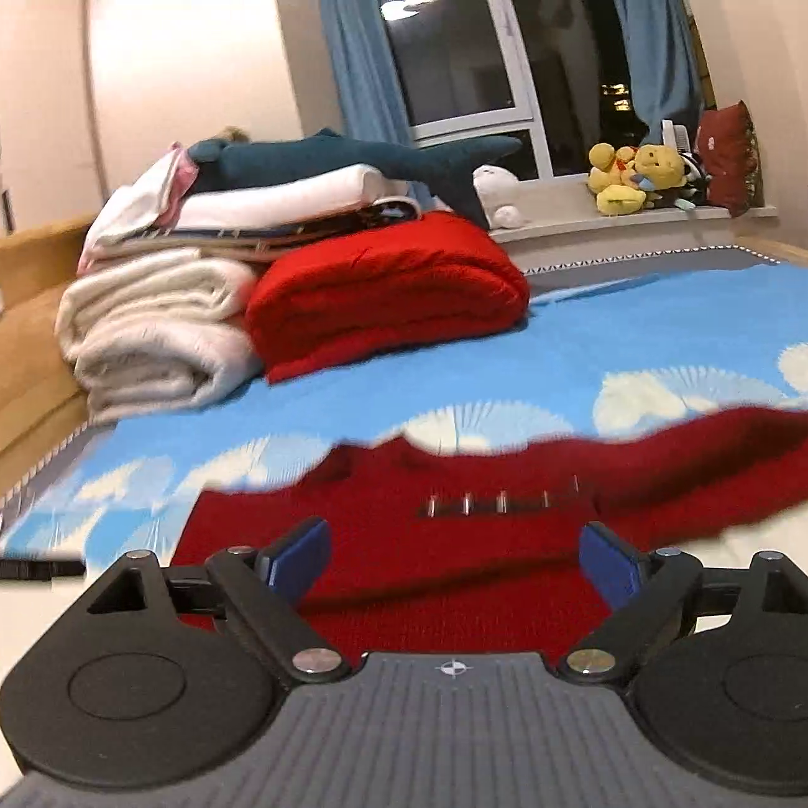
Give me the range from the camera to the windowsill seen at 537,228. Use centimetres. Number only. 131.1
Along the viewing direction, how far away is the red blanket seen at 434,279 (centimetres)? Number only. 85.7
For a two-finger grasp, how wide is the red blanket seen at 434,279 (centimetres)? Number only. 24.7
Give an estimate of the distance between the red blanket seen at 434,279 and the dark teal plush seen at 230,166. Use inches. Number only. 25.5
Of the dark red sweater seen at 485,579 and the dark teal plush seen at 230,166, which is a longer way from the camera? dark teal plush
